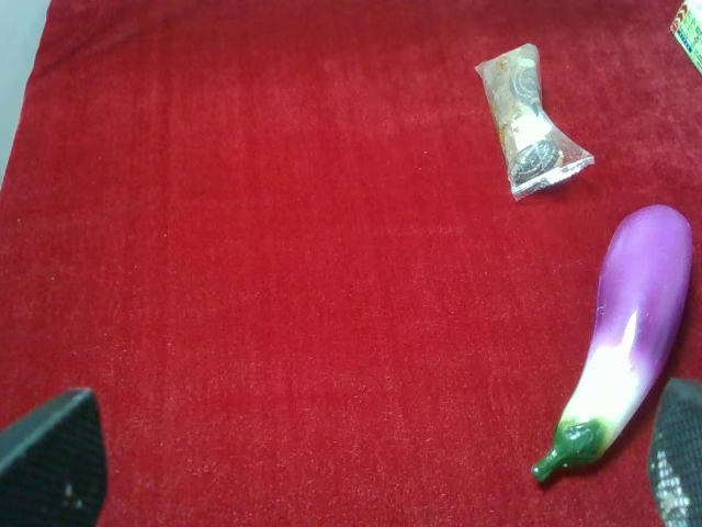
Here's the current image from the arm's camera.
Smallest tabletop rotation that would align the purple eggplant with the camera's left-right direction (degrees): 65
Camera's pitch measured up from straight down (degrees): 33
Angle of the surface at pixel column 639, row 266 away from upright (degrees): 70
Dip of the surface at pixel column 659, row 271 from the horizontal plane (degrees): 6
